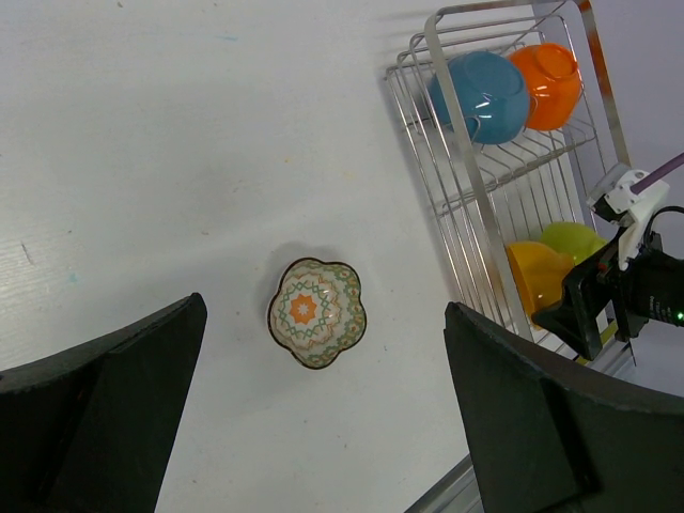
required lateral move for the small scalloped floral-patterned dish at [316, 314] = Left
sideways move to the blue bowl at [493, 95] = Right by 158 millimeters
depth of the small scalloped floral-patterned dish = 405 millimeters
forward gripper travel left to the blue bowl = 322 millimeters
